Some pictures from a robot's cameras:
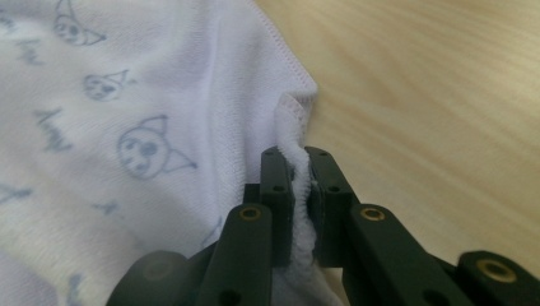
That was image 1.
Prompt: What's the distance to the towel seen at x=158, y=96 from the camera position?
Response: Close to 0.127 m.

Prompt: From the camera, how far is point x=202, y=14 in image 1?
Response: The camera is 0.160 m from point x=202, y=14 in image 1.

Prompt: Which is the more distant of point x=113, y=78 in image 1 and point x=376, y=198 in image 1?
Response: Point x=113, y=78 in image 1, by depth.

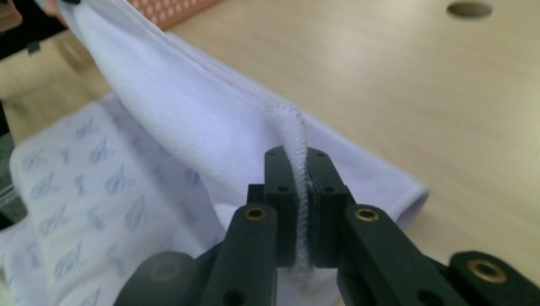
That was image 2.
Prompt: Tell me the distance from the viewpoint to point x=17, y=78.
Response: Looks like 0.440 m.

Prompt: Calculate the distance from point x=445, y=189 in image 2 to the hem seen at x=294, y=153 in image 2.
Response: Best guess: 0.167 m.

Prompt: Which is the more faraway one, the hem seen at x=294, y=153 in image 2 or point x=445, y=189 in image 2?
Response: Point x=445, y=189 in image 2 is further.

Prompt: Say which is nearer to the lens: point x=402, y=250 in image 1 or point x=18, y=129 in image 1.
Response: The closer one is point x=402, y=250 in image 1.

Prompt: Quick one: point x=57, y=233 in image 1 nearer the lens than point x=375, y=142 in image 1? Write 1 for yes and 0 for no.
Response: 1

